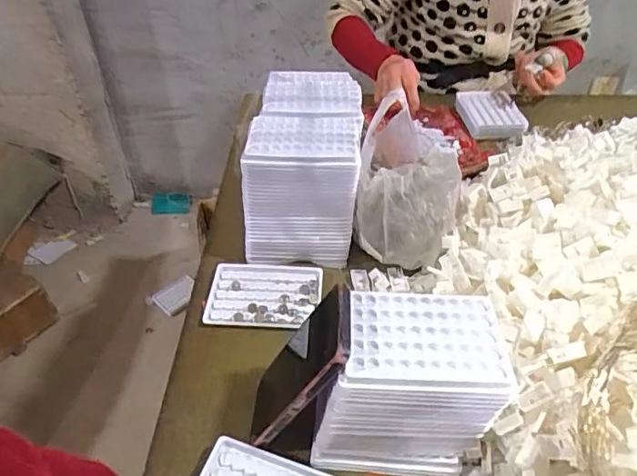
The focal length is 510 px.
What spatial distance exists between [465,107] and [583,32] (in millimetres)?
414

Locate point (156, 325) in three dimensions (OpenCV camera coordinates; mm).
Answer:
(-453, 246, 1424)

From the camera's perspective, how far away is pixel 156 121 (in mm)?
1597

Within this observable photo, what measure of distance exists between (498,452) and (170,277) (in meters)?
1.33

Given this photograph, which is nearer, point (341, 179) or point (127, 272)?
point (341, 179)

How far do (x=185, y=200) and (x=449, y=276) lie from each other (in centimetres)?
135.9

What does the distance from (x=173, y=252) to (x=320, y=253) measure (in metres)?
1.14

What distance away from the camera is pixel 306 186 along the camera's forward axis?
0.56m

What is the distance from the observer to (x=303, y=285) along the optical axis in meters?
0.60

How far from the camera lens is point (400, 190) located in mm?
580

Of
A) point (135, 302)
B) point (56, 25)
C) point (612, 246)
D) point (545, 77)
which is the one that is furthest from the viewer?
point (135, 302)

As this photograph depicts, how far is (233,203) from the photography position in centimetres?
75.3

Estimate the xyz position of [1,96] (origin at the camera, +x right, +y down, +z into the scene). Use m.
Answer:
(-0.853, -0.381, 1.367)

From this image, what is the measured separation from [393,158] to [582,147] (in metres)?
0.23

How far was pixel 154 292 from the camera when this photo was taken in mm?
1555

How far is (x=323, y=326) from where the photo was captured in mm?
548

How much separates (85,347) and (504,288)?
1.29 m

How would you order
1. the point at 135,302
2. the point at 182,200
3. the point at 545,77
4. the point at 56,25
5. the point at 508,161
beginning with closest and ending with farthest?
the point at 508,161 → the point at 545,77 → the point at 56,25 → the point at 135,302 → the point at 182,200

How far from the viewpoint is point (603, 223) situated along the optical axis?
19.32 inches

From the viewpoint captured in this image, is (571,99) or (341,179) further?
(571,99)

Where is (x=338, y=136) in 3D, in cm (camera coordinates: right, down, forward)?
(2.2, -11.3, 56.3)

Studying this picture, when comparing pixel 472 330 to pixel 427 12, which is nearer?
pixel 472 330

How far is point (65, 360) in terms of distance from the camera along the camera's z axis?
1.44 m
